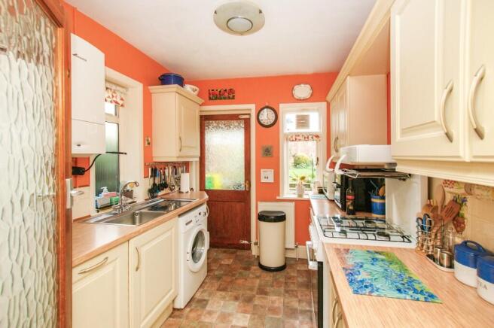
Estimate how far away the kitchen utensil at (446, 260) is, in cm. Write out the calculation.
Edge pixels: (445, 250), (445, 268)
True size ≈ 7.5 cm
Size in the image = 268 − 250 = 18 px
Focal length ≈ 210 px
Distance from the camera = focal length × true size ÷ size in the image = 210 × 7.5 ÷ 18 = 87.5 cm
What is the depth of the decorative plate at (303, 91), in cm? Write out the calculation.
Edge pixels: (291, 91), (312, 91)
True size ≈ 27.5 cm
Size in the image = 312 − 291 = 21 px
Distance from the camera = focal length × true size ÷ size in the image = 210 × 27.5 ÷ 21 = 275.0 cm
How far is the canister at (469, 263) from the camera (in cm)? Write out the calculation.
Edge pixels: (470, 240), (470, 286)
True size ≈ 17.2 cm
Size in the image = 286 − 240 = 46 px
Distance from the camera = focal length × true size ÷ size in the image = 210 × 17.2 ÷ 46 = 78.5 cm
